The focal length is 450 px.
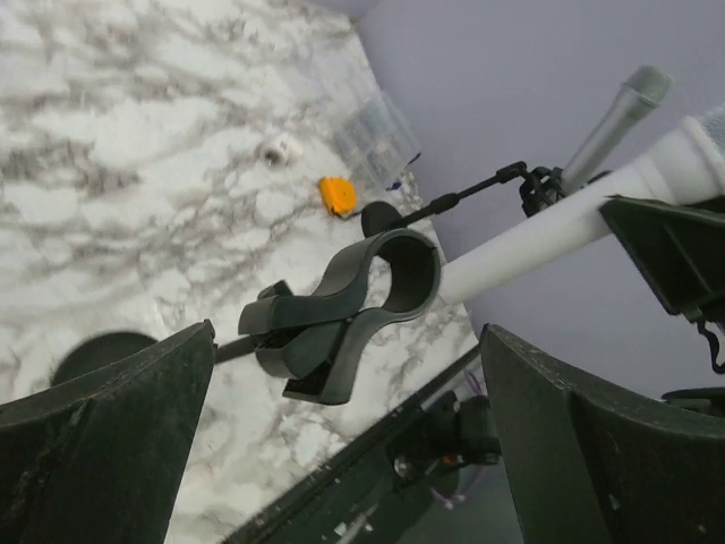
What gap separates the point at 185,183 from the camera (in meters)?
0.516

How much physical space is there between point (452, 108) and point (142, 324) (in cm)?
69.4

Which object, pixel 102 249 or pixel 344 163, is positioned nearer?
pixel 102 249

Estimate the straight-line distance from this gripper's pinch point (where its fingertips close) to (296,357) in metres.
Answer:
0.041

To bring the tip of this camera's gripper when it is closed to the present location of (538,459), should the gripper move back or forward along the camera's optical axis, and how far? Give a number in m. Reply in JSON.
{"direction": "back", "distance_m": 0.049}

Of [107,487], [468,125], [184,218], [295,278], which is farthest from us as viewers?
[468,125]

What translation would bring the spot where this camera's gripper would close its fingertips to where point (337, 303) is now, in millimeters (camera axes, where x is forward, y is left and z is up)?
(40, 6, 8)

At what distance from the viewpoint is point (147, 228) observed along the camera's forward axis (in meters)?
0.467

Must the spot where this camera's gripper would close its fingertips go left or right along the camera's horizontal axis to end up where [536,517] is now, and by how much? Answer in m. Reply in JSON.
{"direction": "right", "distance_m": 0.046}

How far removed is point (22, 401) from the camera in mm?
84

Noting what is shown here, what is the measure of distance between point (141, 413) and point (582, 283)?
828 mm

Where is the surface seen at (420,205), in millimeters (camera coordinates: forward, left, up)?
(894, -111, 144)

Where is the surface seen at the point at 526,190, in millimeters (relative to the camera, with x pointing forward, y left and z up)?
(598, -217, 117)

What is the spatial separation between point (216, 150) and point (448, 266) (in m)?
0.373

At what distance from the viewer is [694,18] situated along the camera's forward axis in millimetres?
635

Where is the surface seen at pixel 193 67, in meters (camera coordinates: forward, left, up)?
(0.577, 0.226, 0.275)

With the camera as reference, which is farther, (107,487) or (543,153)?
(543,153)

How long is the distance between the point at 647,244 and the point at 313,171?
514 millimetres

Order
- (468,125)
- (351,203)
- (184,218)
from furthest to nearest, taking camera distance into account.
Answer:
(468,125)
(351,203)
(184,218)

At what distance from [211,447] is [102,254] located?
8.63 inches

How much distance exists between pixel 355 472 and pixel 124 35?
1.975 ft

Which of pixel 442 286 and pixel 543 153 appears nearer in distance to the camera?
pixel 442 286

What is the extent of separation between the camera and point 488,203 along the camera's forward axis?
863mm

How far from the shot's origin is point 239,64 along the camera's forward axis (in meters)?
0.639

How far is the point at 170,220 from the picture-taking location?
19.27 inches

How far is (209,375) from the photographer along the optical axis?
14.5cm

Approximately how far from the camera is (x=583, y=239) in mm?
276
